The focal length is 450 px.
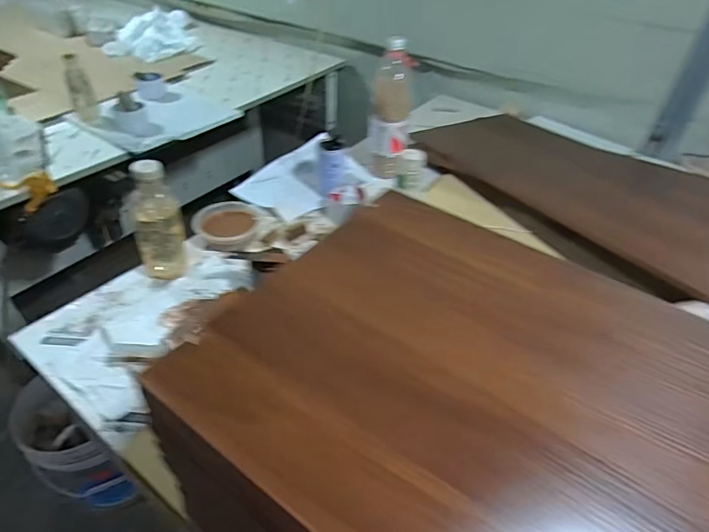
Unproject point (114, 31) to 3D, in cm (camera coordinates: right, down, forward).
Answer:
(-93.8, -91.5, 174.0)

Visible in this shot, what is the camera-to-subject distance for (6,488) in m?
1.385

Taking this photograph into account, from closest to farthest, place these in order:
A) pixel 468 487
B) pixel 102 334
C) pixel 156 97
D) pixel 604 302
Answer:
pixel 468 487
pixel 604 302
pixel 102 334
pixel 156 97

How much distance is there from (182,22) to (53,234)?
48.71 inches

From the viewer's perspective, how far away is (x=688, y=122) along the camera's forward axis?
3.729 ft

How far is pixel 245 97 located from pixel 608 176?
109.5 centimetres

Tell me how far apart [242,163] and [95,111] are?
2.723 ft

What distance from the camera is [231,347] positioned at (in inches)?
13.76

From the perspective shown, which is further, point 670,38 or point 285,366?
point 670,38

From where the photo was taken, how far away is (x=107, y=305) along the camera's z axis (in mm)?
734

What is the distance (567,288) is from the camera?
0.427 metres

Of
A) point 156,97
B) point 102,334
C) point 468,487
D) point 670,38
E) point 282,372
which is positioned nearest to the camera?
point 468,487

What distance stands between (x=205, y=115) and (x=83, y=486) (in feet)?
3.520

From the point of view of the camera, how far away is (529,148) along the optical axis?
4.214 ft

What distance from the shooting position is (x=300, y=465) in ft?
0.929

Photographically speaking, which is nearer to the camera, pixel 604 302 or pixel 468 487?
pixel 468 487

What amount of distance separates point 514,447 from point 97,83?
1754mm

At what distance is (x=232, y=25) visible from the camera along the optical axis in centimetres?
194.9

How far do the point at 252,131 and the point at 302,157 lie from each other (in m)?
0.996

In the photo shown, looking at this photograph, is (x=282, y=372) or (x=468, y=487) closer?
(x=468, y=487)

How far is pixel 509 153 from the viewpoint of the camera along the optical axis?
1.326m

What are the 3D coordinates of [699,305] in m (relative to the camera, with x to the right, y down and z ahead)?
(0.498, 0.057, 0.642)

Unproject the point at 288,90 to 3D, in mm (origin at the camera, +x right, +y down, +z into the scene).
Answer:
(-220, -583, 1477)
